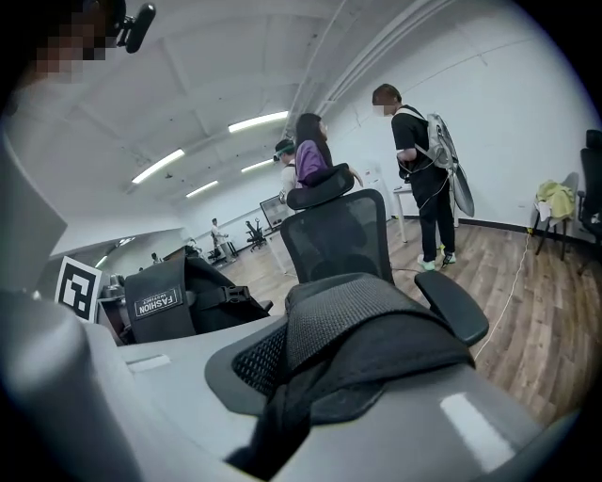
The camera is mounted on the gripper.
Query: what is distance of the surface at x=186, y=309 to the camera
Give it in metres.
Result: 0.13 m
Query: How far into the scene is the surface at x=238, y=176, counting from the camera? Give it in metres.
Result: 5.22 m
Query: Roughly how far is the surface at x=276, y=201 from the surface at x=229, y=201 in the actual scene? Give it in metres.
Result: 4.01 m
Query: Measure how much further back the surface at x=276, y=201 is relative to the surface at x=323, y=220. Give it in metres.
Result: 1.69 m
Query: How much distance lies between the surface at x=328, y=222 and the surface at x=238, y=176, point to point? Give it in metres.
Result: 5.90 m
